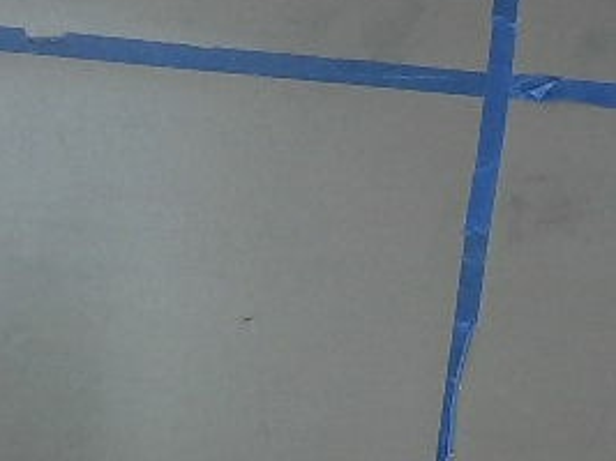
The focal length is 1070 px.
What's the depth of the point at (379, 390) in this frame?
45.9 cm
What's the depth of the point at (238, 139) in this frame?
43.4 cm
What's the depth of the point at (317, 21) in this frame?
42.0 cm
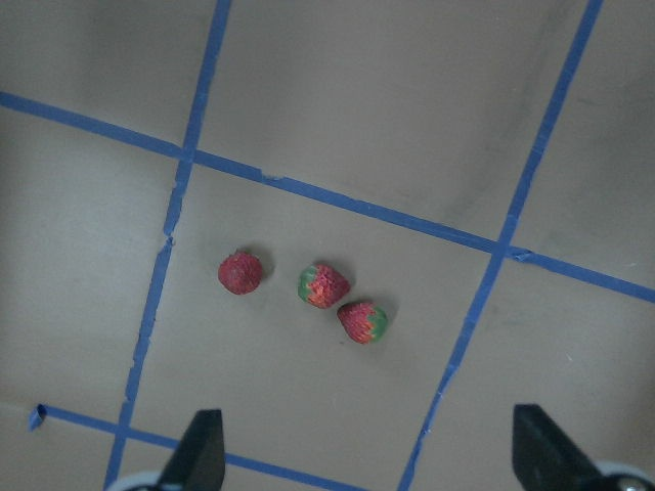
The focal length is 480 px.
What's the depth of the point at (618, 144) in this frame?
34.4 cm
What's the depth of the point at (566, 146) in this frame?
34.4 cm
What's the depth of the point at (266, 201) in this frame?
35.1 cm
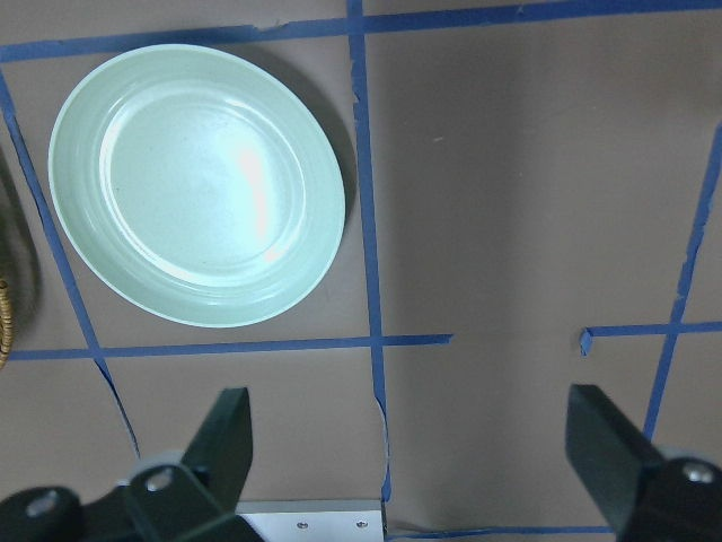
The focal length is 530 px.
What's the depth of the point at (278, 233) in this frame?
37.9 cm
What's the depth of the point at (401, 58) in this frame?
32.9 cm
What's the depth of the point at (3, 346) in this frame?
39.1 cm
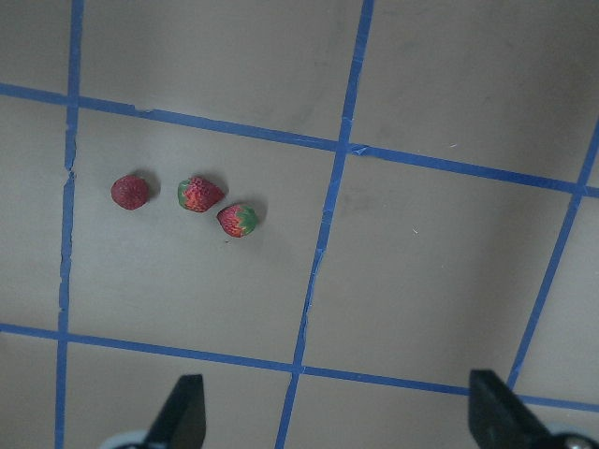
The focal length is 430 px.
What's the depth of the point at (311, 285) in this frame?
43.7 cm
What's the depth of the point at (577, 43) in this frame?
38.1 cm
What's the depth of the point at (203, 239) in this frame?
42.1 cm
